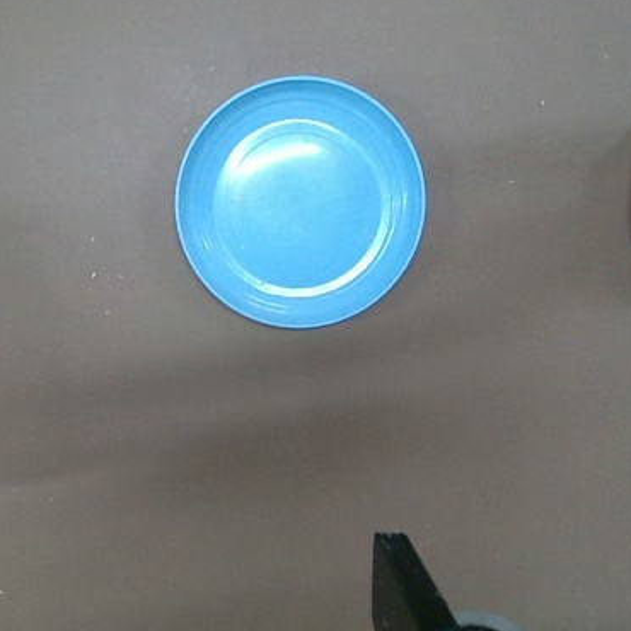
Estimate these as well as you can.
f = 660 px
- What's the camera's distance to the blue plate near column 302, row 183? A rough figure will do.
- ~21in
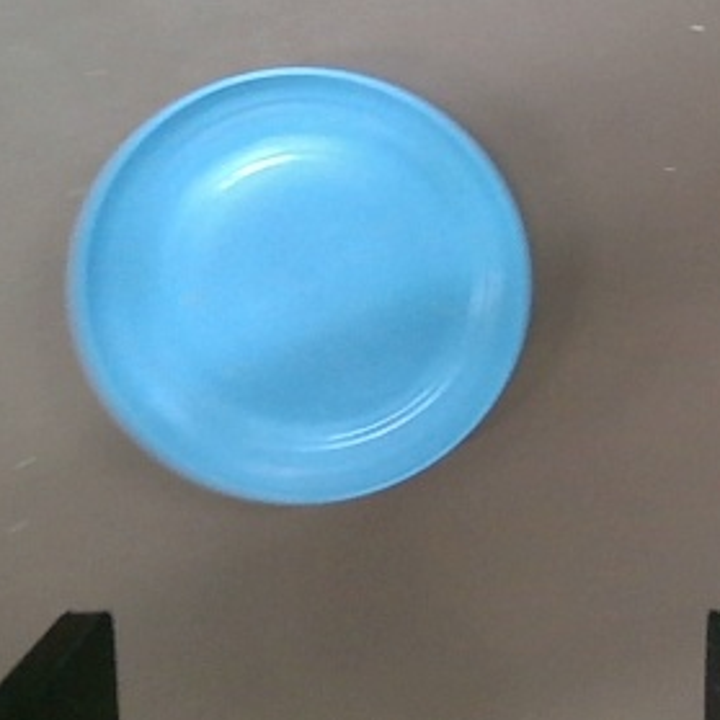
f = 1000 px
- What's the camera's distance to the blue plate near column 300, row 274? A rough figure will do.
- ~18in
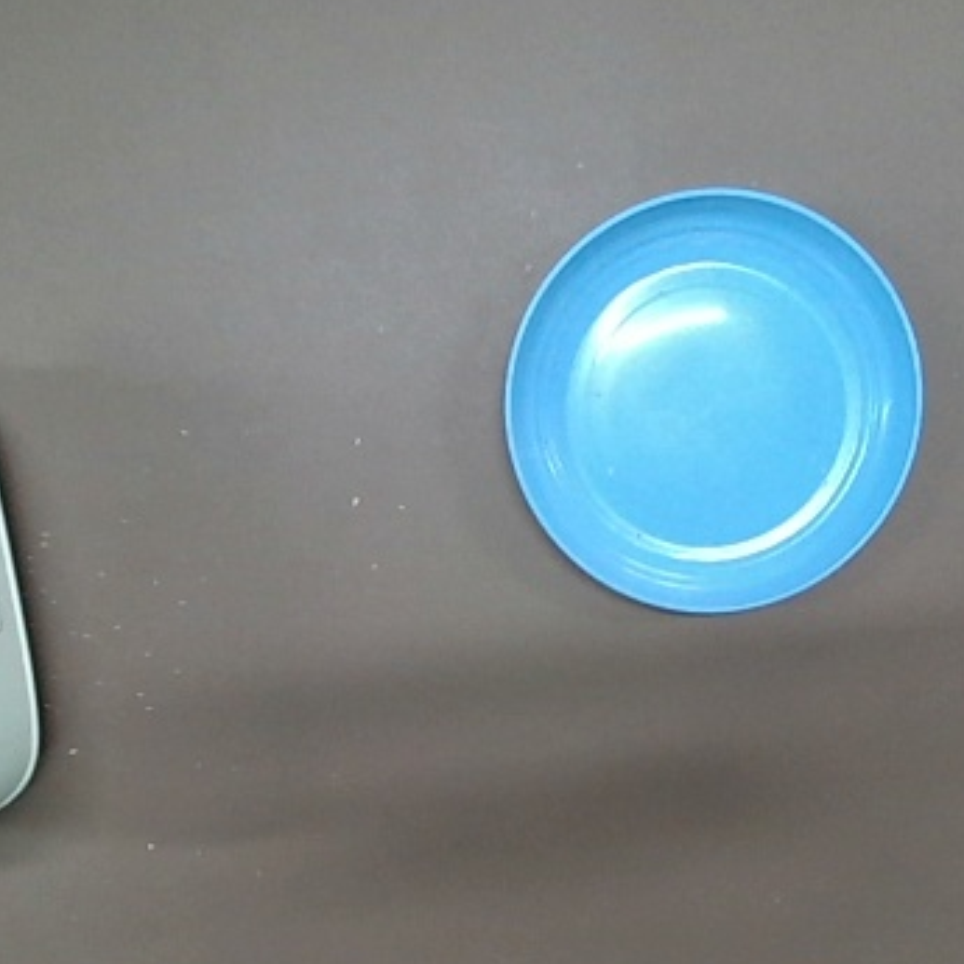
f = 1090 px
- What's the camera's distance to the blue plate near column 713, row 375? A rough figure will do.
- ~21in
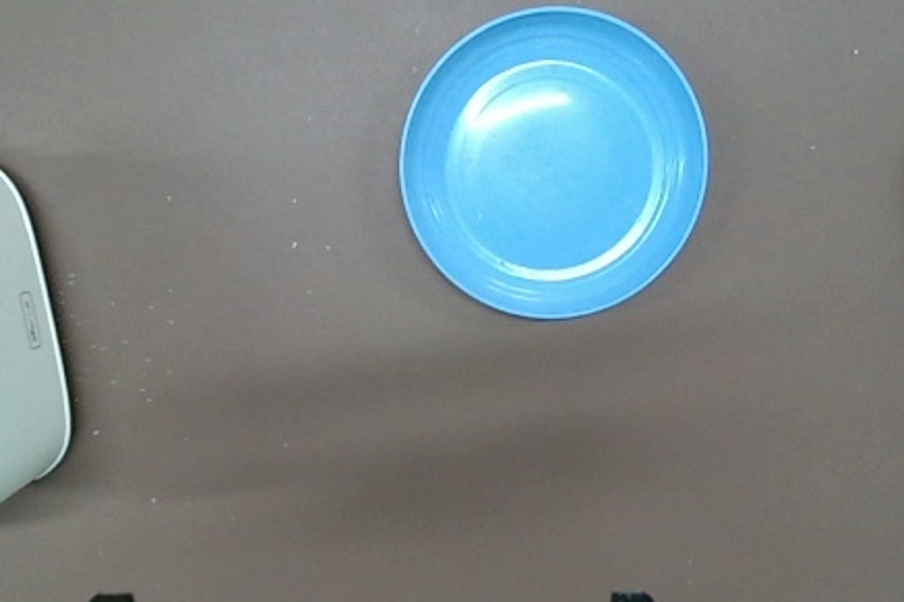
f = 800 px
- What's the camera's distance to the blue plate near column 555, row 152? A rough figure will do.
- ~21in
